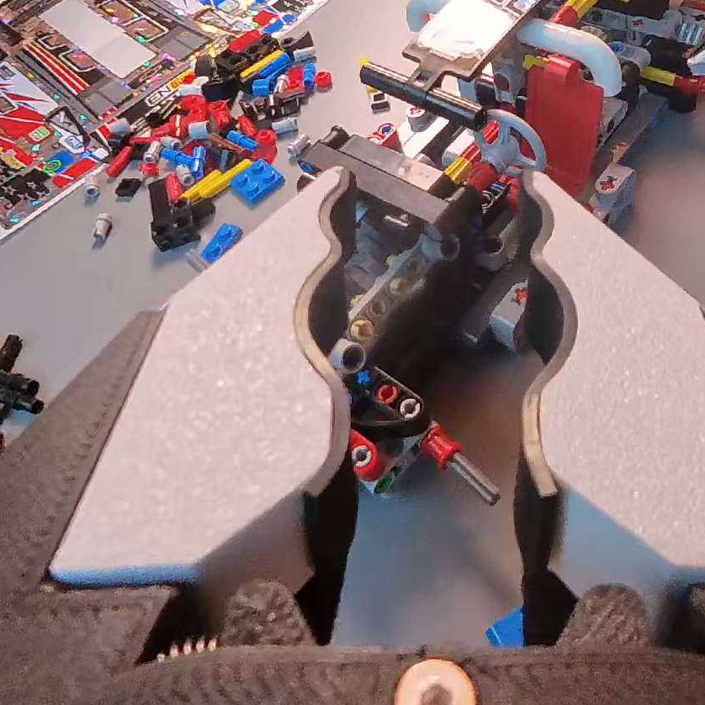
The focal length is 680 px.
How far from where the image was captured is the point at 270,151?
0.900 feet

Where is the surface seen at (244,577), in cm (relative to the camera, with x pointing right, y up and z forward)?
(-0.9, -2.1, 7.2)

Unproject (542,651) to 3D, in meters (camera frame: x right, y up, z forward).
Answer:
(0.016, -0.023, 0.057)

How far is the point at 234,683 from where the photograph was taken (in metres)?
0.058

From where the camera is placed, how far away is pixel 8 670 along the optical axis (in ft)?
0.213

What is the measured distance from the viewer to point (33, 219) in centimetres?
29.6

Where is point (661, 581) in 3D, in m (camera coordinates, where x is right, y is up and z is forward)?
(0.029, -0.021, 0.064)

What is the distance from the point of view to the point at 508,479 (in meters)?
0.184

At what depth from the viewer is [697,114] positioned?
0.727 feet

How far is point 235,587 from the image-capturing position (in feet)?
0.234

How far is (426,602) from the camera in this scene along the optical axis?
177 mm

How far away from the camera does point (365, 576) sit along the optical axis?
0.185 meters
